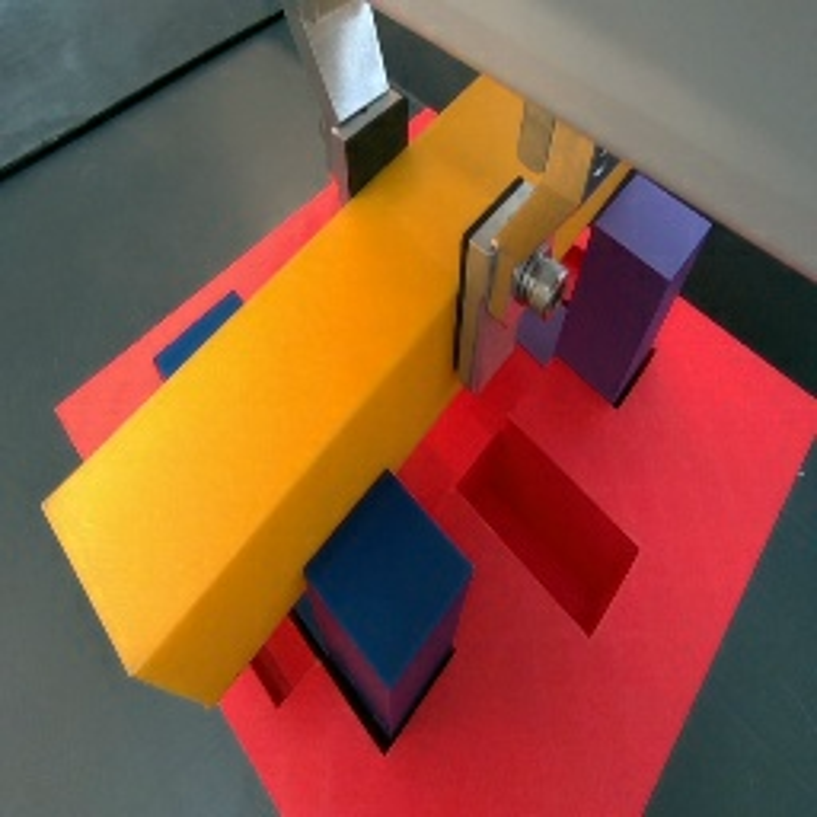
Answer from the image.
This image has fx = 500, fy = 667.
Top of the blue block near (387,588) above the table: 4.3 inches
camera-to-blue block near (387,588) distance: 4.7 inches
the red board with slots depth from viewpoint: 7.6 inches
